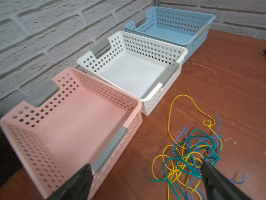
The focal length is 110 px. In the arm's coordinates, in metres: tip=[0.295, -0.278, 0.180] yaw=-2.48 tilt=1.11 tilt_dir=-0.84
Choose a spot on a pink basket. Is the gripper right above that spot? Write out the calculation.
Pink basket: at (139, 104)
Going straight down, the gripper lands at: (159, 181)
Error right in the image ≈ -0.030 m
Error up in the image ≈ 0.123 m
Image right, in the arm's axes = (cos(yaw), sin(yaw)) = (cos(-2.48), sin(-2.48)) = (-0.789, -0.614)
Image up, in the arm's axes = (-sin(yaw), cos(yaw)) = (0.614, -0.789)
Move = error right · image right + error up · image up = -0.030 · (-0.789, -0.614) + 0.123 · (0.614, -0.789) = (0.099, -0.079) m
Goal = tip + move = (0.295, -0.278) + (0.099, -0.079) = (0.394, -0.357) m
Length of the move = √(0.099² + (-0.079)²) = 0.127 m
Lined up (within 0.02 m)? 0.127 ≥ 0.02, so no
